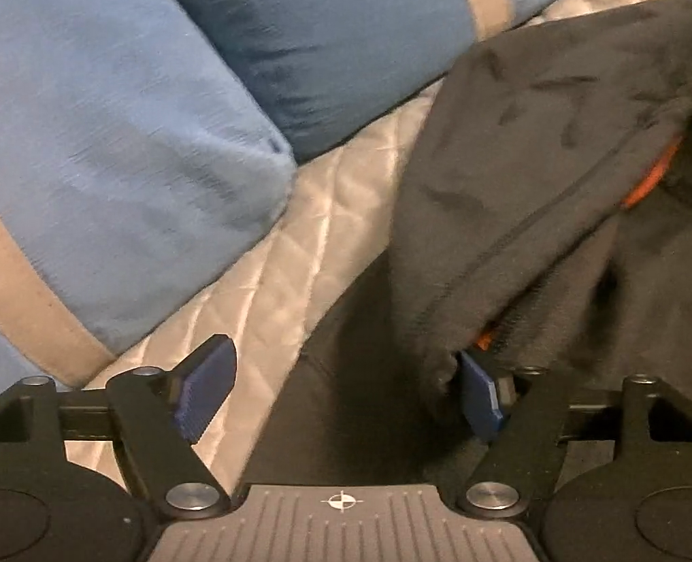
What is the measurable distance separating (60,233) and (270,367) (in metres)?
0.157

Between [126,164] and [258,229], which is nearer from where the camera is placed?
[126,164]

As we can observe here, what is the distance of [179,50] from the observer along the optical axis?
28.9 centimetres

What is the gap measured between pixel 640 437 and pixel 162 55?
31.6cm

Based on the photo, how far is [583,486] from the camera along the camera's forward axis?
0.061m

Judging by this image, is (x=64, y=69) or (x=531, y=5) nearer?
(x=64, y=69)

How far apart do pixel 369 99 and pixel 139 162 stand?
0.176m

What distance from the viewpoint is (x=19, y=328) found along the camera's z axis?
279 millimetres

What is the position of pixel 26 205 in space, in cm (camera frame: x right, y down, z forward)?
(-19.2, -4.1, 25.9)

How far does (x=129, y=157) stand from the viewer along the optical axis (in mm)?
283

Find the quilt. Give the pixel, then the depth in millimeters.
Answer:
(292, 253), 290 millimeters

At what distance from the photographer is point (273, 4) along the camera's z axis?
0.306 metres

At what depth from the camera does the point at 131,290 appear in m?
0.314

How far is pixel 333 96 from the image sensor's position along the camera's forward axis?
357 mm

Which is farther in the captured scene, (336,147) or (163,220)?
(336,147)

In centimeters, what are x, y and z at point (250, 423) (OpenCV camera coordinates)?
(-4.4, 6.8, 23.0)

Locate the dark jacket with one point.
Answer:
(584,158)

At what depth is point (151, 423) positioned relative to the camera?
0.082m

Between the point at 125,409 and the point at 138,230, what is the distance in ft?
0.789
